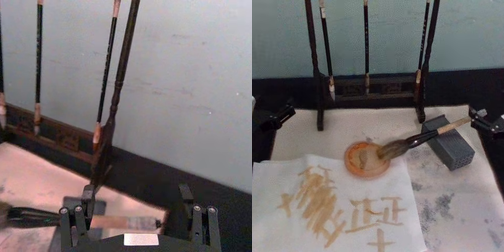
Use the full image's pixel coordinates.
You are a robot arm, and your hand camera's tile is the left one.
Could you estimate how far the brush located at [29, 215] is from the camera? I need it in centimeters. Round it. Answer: The estimated depth of the brush located at [29, 215] from the camera is 25cm.
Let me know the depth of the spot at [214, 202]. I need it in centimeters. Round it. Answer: Looking through the camera, the spot at [214, 202] is about 41cm away.
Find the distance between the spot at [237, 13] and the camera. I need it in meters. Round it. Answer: The spot at [237, 13] lies at roughly 0.36m from the camera.
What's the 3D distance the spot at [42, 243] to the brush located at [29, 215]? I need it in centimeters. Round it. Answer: Going straight from the spot at [42, 243] to the brush located at [29, 215] covers 6cm.
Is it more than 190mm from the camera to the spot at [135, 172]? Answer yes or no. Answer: Yes
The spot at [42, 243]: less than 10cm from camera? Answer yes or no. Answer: No
